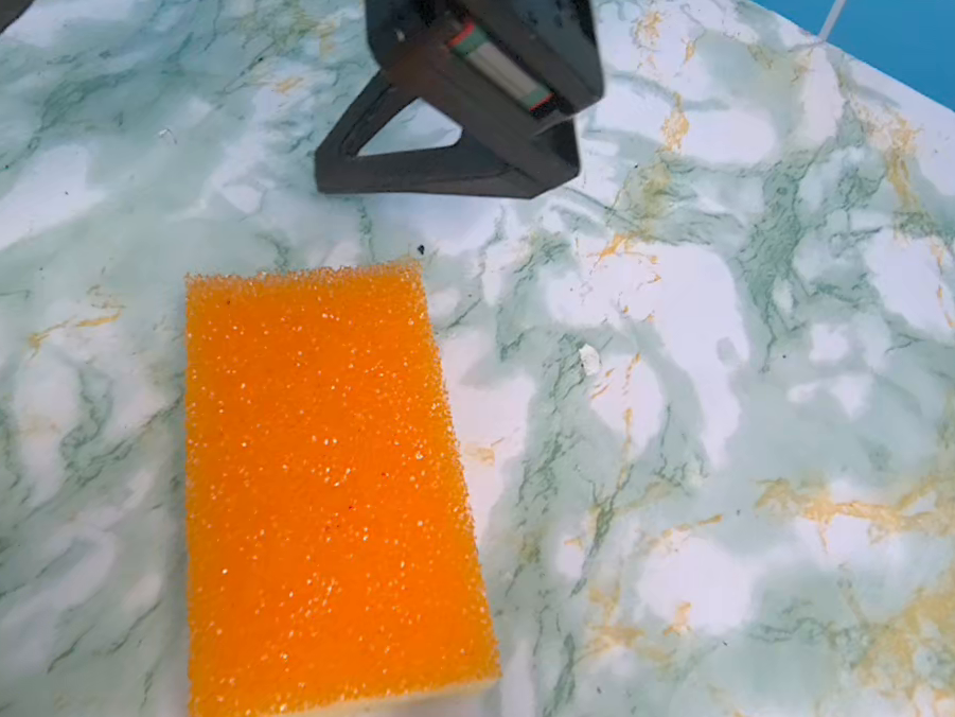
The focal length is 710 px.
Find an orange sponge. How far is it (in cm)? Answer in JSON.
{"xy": [340, 613], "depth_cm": 16.3}
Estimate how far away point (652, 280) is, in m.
0.254
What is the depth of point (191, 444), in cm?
17.8
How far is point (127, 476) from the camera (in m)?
0.192
